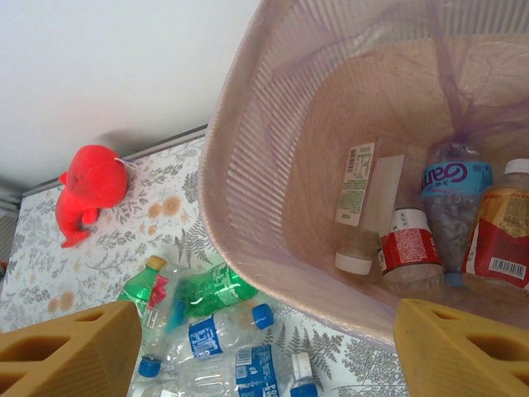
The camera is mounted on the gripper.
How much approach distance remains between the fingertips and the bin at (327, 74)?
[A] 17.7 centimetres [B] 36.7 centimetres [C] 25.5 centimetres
C
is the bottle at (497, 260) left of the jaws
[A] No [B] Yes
A
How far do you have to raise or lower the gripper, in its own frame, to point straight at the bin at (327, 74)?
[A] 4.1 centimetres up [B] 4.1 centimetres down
A
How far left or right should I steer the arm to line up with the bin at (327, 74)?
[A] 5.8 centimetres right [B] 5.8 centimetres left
A
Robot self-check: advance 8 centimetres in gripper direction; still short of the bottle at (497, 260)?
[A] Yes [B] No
A
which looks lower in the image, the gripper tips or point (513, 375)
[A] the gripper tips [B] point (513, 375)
B
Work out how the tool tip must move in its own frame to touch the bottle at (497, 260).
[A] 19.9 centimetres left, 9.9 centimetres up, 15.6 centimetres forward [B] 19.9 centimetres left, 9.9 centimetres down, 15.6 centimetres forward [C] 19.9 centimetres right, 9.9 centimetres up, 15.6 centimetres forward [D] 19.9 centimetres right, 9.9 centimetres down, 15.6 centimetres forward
D
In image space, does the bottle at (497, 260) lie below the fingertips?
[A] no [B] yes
A
